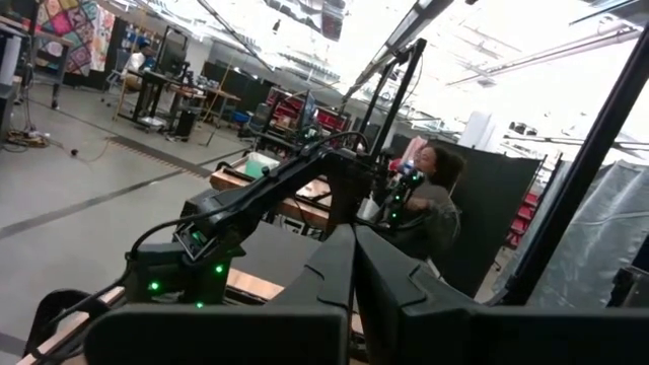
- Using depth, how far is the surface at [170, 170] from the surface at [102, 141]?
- 0.96 metres.
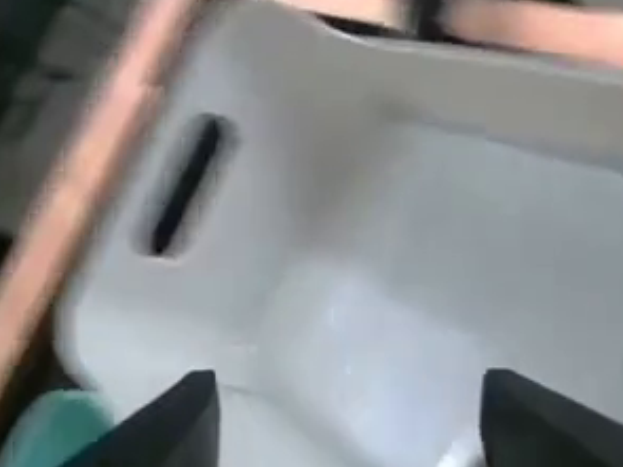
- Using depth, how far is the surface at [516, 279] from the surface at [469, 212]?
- 0.03 metres.
